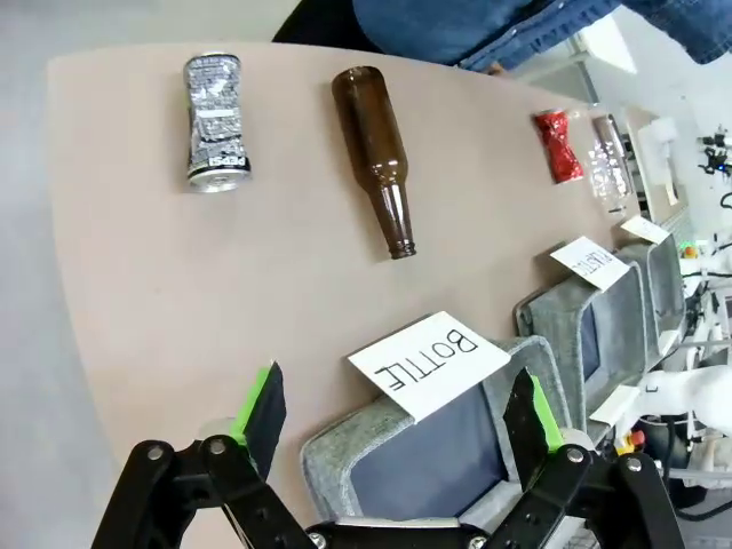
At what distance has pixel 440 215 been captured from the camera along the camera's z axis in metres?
0.513

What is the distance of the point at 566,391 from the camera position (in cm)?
50.8

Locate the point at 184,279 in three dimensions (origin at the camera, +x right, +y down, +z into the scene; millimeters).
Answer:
(-146, -3, 333)

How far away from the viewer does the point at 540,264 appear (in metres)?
0.599

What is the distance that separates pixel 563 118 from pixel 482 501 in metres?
0.618

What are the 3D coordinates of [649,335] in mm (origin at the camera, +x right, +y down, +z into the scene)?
(555, 99, 648)

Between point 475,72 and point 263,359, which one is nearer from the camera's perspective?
point 263,359

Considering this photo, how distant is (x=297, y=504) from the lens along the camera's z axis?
353 millimetres

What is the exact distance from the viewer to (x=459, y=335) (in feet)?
1.411

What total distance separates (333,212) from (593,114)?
72.1cm

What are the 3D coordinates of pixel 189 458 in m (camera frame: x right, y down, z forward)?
(-0.044, 0.046, 0.097)

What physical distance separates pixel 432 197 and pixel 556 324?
0.229 meters

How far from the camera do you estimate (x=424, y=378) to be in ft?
1.256

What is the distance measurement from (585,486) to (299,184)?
377 millimetres

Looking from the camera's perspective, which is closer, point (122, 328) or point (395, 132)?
point (122, 328)

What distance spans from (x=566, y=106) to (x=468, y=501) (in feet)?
2.400

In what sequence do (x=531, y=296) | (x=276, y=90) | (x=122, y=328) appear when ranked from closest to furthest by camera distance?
(x=122, y=328)
(x=276, y=90)
(x=531, y=296)

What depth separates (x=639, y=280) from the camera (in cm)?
62.7

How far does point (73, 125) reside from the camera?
0.289m

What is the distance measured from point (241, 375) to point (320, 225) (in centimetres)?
16.8

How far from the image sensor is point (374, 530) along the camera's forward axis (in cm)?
7.8

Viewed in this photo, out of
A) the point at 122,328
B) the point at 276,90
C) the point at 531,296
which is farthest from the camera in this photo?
the point at 531,296
